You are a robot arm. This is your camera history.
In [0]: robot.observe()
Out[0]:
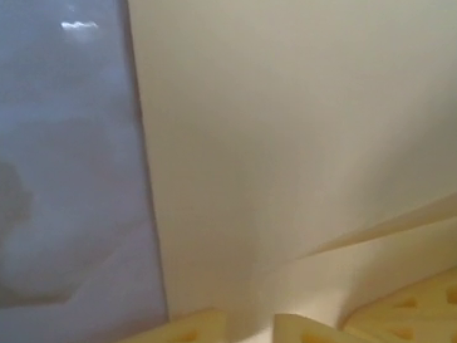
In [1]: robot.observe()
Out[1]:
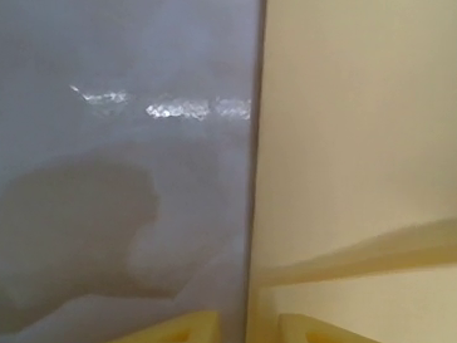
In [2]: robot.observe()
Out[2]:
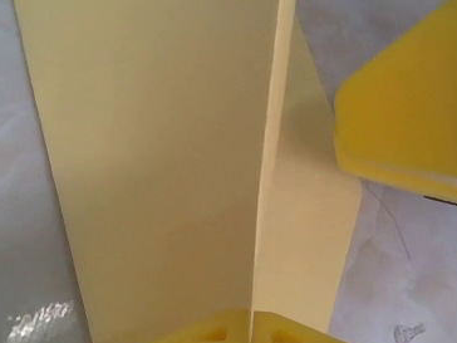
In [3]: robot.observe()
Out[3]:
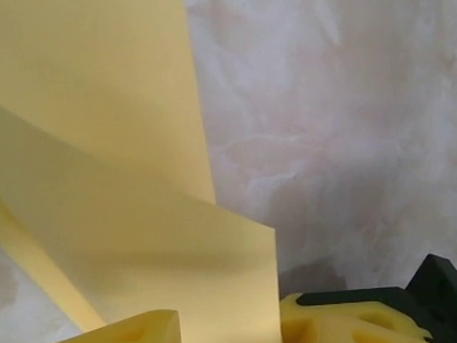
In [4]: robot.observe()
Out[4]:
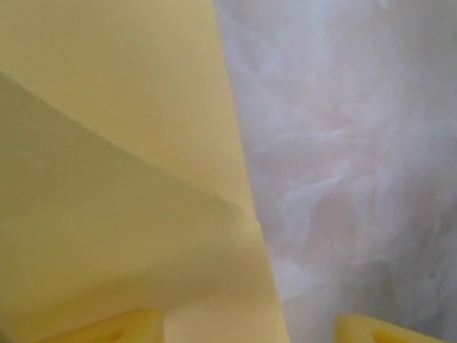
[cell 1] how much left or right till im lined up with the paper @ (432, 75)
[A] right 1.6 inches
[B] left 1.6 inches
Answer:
[A] right 1.6 inches
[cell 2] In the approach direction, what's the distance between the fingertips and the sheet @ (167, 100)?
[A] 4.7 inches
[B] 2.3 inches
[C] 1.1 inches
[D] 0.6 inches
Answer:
[B] 2.3 inches
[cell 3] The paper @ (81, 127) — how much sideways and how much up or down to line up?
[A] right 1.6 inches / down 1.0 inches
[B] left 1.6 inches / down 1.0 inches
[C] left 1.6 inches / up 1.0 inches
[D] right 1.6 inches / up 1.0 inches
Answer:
[C] left 1.6 inches / up 1.0 inches
